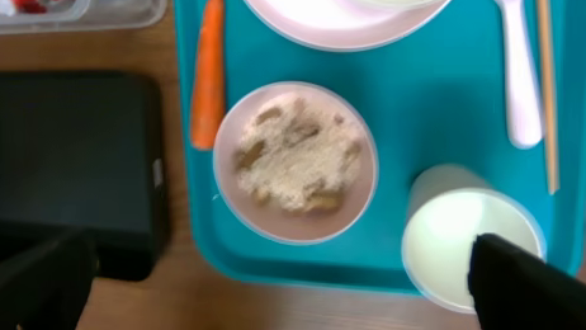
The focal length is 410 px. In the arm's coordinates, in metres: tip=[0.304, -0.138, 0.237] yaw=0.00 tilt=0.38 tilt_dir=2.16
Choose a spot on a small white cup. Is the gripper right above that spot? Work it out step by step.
Small white cup: pixel (461, 210)
Going straight down, the gripper lands at: (344, 110)
Error right in the picture ≈ 0.073 m
Error up in the picture ≈ -0.048 m
Picture right, in the arm's axes = (cos(yaw), sin(yaw)) = (cos(0.00), sin(0.00)) = (1.000, 0.000)
Picture up, in the arm's axes = (-sin(yaw), cos(yaw)) = (0.000, 1.000)
Move = error right × picture right + error up × picture up = 0.073 × (1.000, 0.000) + (-0.048) × (0.000, 1.000) = (0.073, -0.048) m
Target = tip + move = (0.304, -0.138) + (0.073, -0.048) = (0.377, -0.186) m
Length of the move = √(0.073² + (-0.048)²) = 0.087 m
Lined up (within 0.02 m)? 0.087 ≥ 0.02, so no
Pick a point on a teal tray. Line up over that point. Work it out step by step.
Teal tray: pixel (421, 84)
Going straight down, the gripper lands at: (344, 110)
Error right in the picture ≈ 0.055 m
Error up in the picture ≈ 0.018 m
Picture right, in the arm's axes = (cos(yaw), sin(yaw)) = (cos(0.00), sin(0.00)) = (1.000, 0.000)
Picture up, in the arm's axes = (-sin(yaw), cos(yaw)) = (0.000, 1.000)
Move = error right × picture right + error up × picture up = 0.055 × (1.000, 0.000) + 0.018 × (0.000, 1.000) = (0.055, 0.018) m
Target = tip + move = (0.304, -0.138) + (0.055, 0.018) = (0.359, -0.120) m
Length of the move = √(0.055² + 0.018²) = 0.058 m
Lined up before moving (within 0.02 m)? 0.058 ≥ 0.02, so no
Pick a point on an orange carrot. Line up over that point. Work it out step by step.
Orange carrot: pixel (209, 81)
Going straight down, the gripper lands at: (344, 110)
Error right in the picture ≈ -0.107 m
Error up in the picture ≈ 0.017 m
Picture right, in the arm's axes = (cos(yaw), sin(yaw)) = (cos(0.00), sin(0.00)) = (1.000, 0.000)
Picture up, in the arm's axes = (-sin(yaw), cos(yaw)) = (0.000, 1.000)
Move = error right × picture right + error up × picture up = -0.107 × (1.000, 0.000) + 0.017 × (0.000, 1.000) = (-0.107, 0.017) m
Target = tip + move = (0.304, -0.138) + (-0.107, 0.017) = (0.197, -0.121) m
Length of the move = √((-0.107)² + 0.017²) = 0.108 m
Lined up before moving (within 0.02 m)? 0.108 ≥ 0.02, so no
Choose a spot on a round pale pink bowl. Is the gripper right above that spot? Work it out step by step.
Round pale pink bowl: pixel (311, 229)
Going straight down, the gripper lands at: (344, 110)
Error right in the picture ≈ -0.022 m
Error up in the picture ≈ -0.090 m
Picture right, in the arm's axes = (cos(yaw), sin(yaw)) = (cos(0.00), sin(0.00)) = (1.000, 0.000)
Picture up, in the arm's axes = (-sin(yaw), cos(yaw)) = (0.000, 1.000)
Move = error right × picture right + error up × picture up = -0.022 × (1.000, 0.000) + (-0.090) × (0.000, 1.000) = (-0.022, -0.090) m
Target = tip + move = (0.304, -0.138) + (-0.022, -0.090) = (0.282, -0.228) m
Length of the move = √((-0.022)² + (-0.090)²) = 0.093 m
Lined up (within 0.02 m)? 0.093 ≥ 0.02, so no
